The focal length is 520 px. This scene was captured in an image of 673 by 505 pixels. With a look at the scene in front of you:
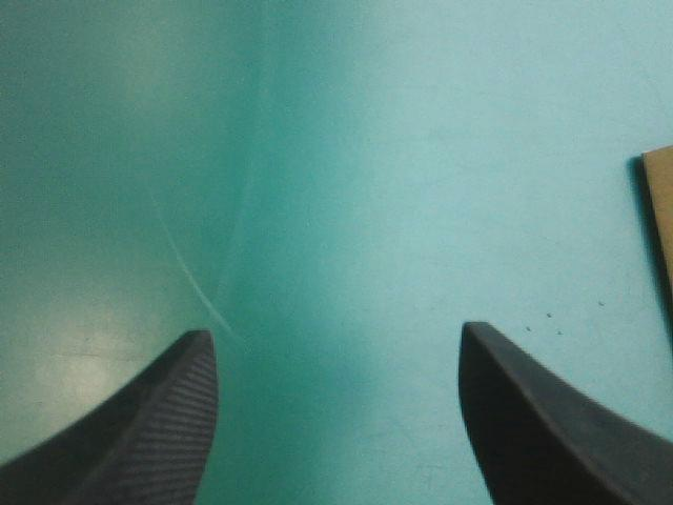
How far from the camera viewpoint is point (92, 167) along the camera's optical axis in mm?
288

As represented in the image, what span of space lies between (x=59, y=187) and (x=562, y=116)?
0.286 metres

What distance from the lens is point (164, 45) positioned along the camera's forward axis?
11.99 inches

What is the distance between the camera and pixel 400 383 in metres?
0.271

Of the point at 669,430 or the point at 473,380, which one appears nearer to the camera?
the point at 473,380

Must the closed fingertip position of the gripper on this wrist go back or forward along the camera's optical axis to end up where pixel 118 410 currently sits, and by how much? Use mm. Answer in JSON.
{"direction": "back", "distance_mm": 37}

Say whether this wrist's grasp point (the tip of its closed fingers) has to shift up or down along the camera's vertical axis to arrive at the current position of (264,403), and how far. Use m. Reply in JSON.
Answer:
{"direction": "down", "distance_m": 0.059}

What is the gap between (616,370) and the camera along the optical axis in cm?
27.7

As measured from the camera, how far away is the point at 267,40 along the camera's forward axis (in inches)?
12.14

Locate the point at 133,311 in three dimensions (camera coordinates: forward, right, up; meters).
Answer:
(0.273, -0.104, -0.045)

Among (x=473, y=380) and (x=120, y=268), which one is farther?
(x=120, y=268)

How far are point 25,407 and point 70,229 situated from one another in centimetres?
9.1

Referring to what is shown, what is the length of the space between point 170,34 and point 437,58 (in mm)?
158

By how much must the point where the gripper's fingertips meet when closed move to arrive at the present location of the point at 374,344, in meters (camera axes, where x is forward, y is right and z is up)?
(0.155, 0.021, -0.031)

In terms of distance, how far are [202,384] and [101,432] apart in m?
0.031

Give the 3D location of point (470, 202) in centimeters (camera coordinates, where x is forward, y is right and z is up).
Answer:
(29.3, 7.8, 1.4)

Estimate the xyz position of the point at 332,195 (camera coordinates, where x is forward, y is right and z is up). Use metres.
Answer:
(0.291, 0.000, 0.018)

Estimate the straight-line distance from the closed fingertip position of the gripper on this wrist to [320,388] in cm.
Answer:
15.8

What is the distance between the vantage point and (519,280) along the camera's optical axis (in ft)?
0.936

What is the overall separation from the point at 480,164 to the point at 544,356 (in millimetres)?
110

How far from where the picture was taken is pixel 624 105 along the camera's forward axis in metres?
0.309

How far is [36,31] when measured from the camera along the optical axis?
0.993 ft

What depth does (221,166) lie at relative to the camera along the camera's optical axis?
0.291 meters

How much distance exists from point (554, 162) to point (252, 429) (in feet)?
0.725
